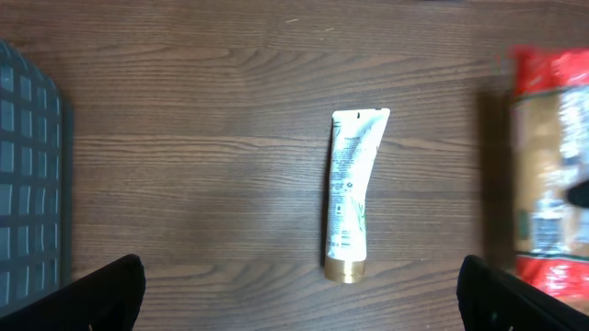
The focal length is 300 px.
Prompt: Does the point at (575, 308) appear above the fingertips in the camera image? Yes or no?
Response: No

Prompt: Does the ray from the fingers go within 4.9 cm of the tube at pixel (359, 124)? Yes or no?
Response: No

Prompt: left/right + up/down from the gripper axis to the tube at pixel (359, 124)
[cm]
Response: 7.9 cm to the right, 4.5 cm down

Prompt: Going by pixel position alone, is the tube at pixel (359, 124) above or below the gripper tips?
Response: Above

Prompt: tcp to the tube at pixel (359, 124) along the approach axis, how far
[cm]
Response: Approx. 28.8 cm

